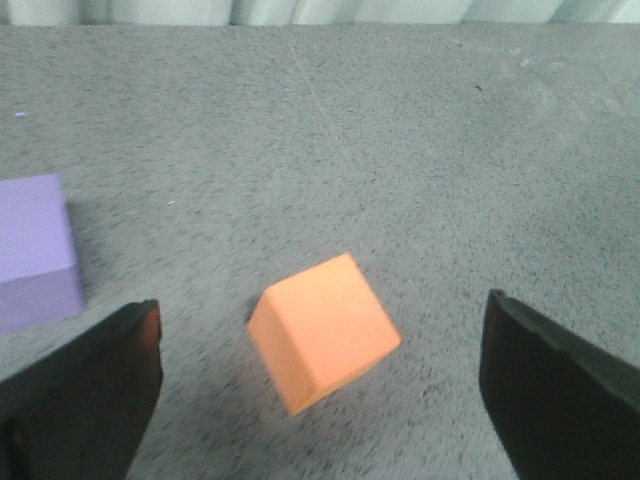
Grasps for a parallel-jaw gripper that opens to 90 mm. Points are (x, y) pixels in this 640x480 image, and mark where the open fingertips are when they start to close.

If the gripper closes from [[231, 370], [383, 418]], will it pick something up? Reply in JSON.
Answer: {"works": false, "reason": "slips"}

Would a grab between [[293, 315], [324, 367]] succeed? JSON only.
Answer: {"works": false, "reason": "too_narrow"}

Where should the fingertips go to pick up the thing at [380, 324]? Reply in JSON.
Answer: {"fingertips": [[280, 277], [363, 398]]}

